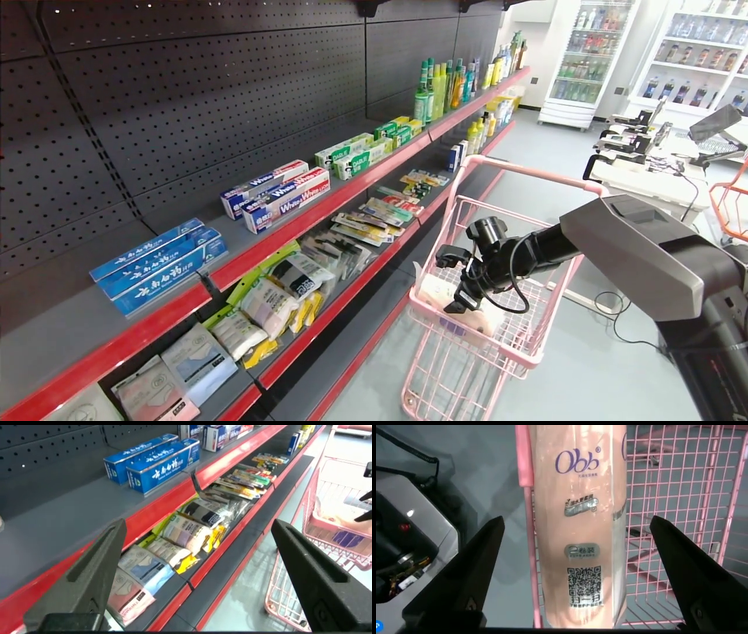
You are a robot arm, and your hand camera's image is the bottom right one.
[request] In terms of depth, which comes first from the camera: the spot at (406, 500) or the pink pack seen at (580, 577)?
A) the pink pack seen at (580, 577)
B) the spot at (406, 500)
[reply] A
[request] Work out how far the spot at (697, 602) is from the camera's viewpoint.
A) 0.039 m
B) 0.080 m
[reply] B
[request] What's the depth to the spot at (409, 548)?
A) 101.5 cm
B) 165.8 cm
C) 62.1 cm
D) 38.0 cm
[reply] C
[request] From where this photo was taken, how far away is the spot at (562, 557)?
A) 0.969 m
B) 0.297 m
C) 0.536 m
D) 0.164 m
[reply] D
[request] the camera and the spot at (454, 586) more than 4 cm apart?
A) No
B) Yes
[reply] B
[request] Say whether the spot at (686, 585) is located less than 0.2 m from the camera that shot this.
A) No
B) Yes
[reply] B
